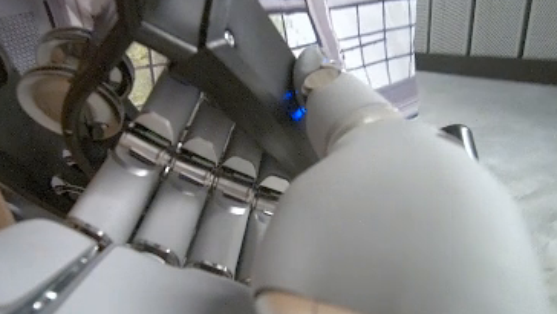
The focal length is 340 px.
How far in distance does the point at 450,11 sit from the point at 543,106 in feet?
1.837

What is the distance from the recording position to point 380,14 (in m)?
0.705

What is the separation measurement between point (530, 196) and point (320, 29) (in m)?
0.501

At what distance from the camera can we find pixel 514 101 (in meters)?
1.187

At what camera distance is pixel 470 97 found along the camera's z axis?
1272 millimetres

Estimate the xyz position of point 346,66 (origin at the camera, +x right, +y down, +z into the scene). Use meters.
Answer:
(0.121, -0.153, 0.671)

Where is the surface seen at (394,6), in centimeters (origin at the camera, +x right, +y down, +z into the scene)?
(21.7, -26.5, 71.8)

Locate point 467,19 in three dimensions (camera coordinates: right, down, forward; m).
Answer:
(0.710, -0.480, 1.454)

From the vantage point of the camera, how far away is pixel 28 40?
1.500 feet

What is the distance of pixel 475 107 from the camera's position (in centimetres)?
118.4

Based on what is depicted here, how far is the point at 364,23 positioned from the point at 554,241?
461 mm

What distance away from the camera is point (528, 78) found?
1322mm

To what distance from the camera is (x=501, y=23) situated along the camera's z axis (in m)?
1.357

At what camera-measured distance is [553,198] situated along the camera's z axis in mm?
698

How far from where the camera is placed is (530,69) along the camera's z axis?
1.311 metres
